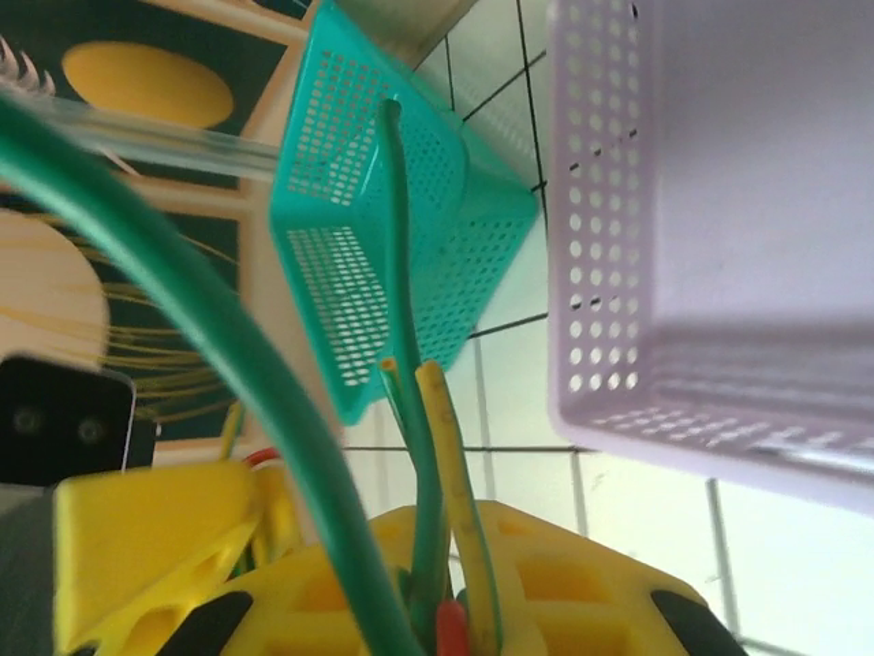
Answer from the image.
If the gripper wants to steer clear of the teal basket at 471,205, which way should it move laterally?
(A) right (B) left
(B)
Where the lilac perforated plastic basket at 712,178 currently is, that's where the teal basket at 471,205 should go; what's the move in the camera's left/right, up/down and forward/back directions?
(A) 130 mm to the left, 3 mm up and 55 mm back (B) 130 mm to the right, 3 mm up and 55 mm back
(B)
